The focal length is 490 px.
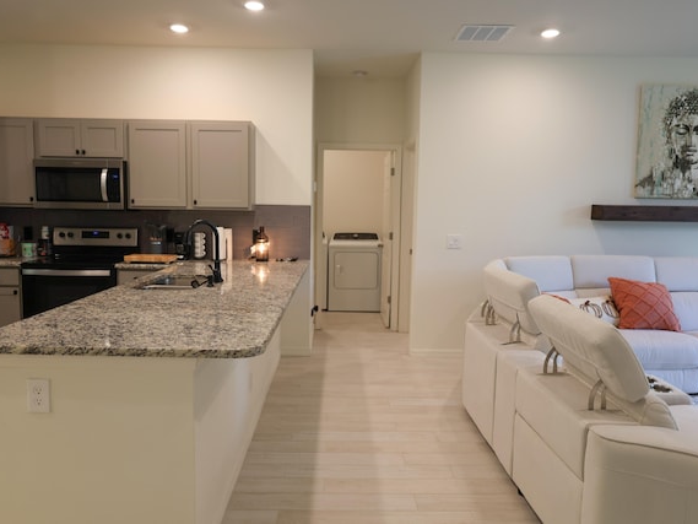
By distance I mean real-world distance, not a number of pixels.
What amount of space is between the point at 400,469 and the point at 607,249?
3.08 meters

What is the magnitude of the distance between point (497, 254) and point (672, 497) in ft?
9.96

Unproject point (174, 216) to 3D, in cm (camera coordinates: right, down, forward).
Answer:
(-157, -41, 442)

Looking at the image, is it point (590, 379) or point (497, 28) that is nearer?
point (590, 379)

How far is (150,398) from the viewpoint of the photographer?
1630mm

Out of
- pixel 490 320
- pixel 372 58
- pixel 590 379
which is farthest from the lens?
pixel 372 58

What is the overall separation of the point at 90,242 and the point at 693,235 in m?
5.40

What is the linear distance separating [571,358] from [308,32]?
3099 millimetres

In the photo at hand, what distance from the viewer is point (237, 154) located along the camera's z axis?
410 cm

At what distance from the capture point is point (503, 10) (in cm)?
339

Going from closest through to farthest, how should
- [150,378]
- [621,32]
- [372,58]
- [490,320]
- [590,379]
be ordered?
[150,378]
[590,379]
[490,320]
[621,32]
[372,58]

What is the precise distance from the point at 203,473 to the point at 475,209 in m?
3.41

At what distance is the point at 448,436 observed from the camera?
3.01 meters

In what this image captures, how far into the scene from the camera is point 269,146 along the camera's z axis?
14.3ft

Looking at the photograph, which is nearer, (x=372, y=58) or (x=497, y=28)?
(x=497, y=28)

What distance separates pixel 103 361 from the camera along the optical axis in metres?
1.60

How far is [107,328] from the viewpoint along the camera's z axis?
71.2 inches

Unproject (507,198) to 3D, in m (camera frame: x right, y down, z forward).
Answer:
(1.43, -0.58, 4.48)

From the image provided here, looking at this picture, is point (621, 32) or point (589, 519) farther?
point (621, 32)

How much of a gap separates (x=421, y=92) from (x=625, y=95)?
181cm

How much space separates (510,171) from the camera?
4458mm

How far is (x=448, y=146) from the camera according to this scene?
4420mm

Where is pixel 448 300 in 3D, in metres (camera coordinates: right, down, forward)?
(0.91, 0.35, 4.57)
